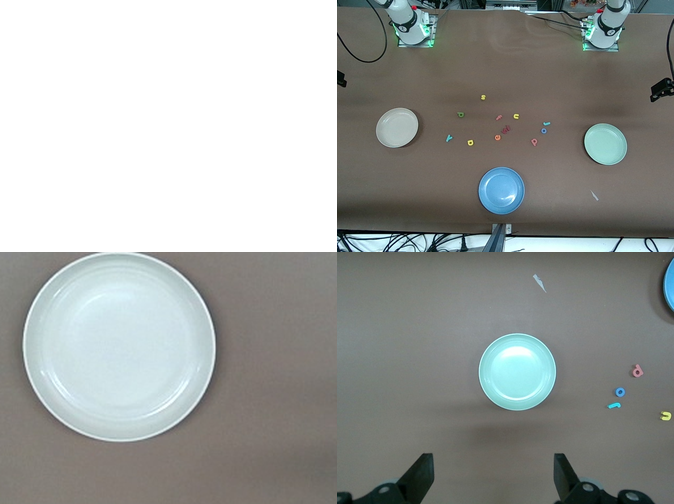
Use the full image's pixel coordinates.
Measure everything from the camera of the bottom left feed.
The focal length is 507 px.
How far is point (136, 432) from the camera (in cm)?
55.3
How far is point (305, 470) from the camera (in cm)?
58.3
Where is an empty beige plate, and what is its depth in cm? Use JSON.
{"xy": [118, 346], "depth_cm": 54.4}
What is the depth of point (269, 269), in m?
0.530
